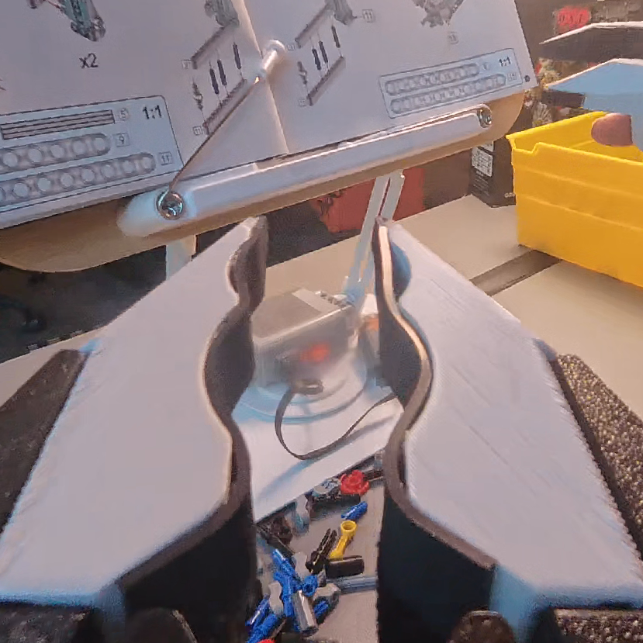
How far away does point (568,202) sit from the point where this was shot? In cm, please. Reply in plain English.
Answer: The estimated depth of point (568,202) from the camera is 51.2cm.
Depth of point (315,580) from the viewer? In cm, please. Reply in plain English.
Answer: The camera's distance to point (315,580) comes out to 27.2cm.
Need depth of point (247,175) from the camera. In cm, please. Reply in plain English.
Answer: Seen from the camera, point (247,175) lies at a depth of 25.6cm.
i need the depth for point (214,136)
In cm, please. Reply in plain English.
Answer: Point (214,136) appears at a camera distance of 24.7cm.
How much farther away does point (220,276) sit than point (77,458)? In cm, please. Reply in plain English.
Answer: How much farther point (220,276) is than point (77,458) from the camera: 3.4cm.
What depth does the camera see point (329,561) at? In cm, please. Reply in plain English.
Answer: From the look of it, point (329,561) is 28.0cm from the camera.
Could you work out the distance between point (315,580) and point (247,175)? In cm, please. Reply in plain English.
Answer: Going straight from point (315,580) to point (247,175) covers 17.4cm.
